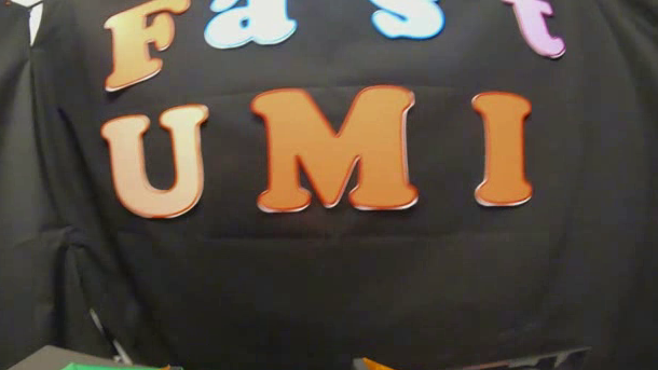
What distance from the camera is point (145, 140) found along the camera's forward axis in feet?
2.704

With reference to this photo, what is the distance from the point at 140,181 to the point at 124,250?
237 millimetres

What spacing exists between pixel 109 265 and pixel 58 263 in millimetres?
159

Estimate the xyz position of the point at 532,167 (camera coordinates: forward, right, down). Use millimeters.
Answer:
(835, 565, -70)

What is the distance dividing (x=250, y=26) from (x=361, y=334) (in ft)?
3.194

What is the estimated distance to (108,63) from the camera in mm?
814

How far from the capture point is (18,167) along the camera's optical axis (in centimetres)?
64.4

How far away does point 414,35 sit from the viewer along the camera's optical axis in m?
0.830

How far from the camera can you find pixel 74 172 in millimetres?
803

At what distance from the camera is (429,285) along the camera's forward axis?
822 mm

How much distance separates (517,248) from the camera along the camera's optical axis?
83.1cm

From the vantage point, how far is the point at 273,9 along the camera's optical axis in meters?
0.825

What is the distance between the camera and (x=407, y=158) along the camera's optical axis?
826 millimetres

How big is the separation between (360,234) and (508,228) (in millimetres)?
408

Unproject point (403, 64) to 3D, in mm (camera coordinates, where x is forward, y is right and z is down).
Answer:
(830, 202, -355)

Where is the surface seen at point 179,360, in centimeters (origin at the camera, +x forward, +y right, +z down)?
(87.4, -44.7, 62.5)

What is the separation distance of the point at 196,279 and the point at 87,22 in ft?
3.342

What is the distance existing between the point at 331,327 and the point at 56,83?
116.8 centimetres
